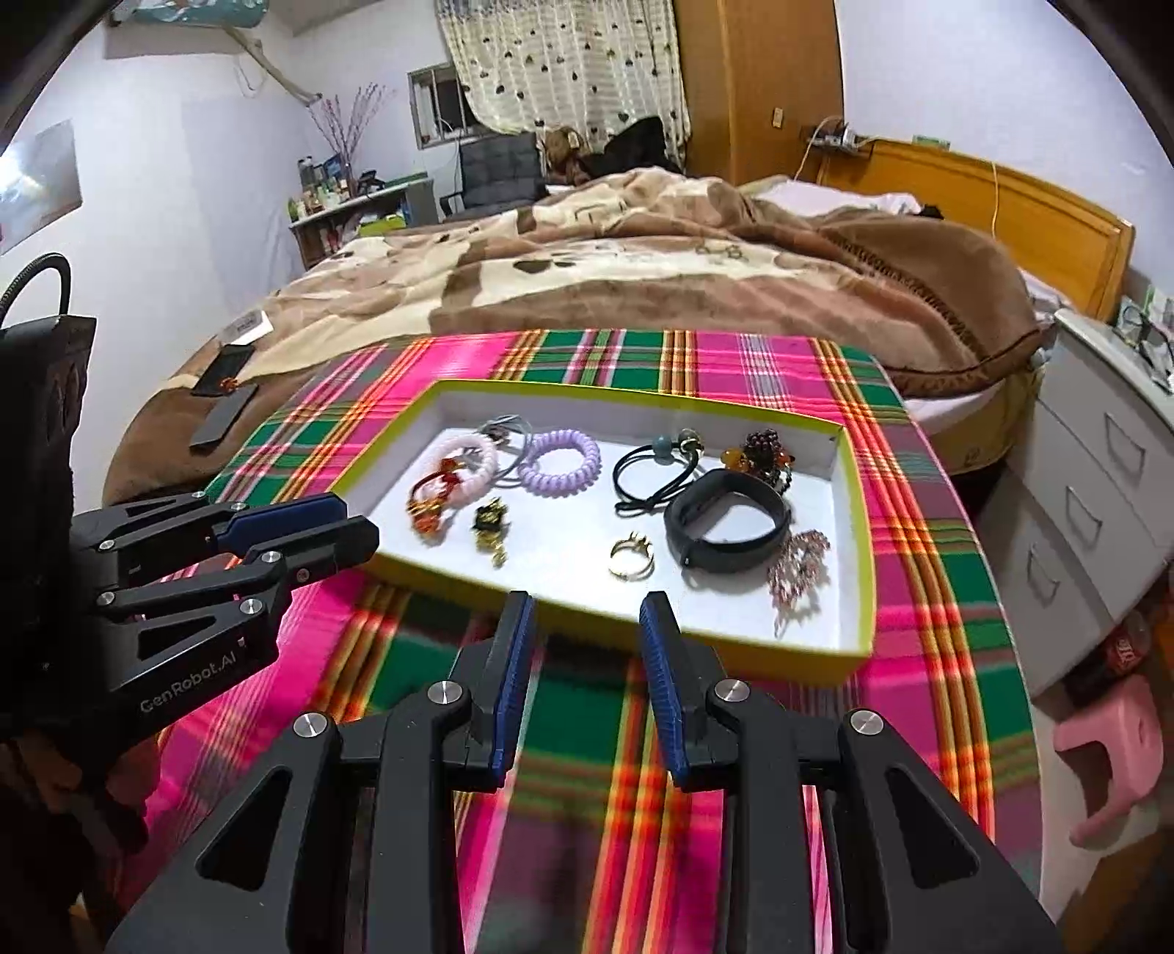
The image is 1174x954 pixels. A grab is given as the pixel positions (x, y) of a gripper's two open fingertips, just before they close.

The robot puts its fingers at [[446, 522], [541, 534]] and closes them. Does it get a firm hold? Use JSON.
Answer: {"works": false, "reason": "blocked"}

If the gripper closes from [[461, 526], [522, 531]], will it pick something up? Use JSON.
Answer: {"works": true}

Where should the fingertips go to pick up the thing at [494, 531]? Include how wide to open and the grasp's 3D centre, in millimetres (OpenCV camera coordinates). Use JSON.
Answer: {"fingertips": [[462, 523], [523, 529]], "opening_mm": 37, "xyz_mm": [-50, 19, 244]}

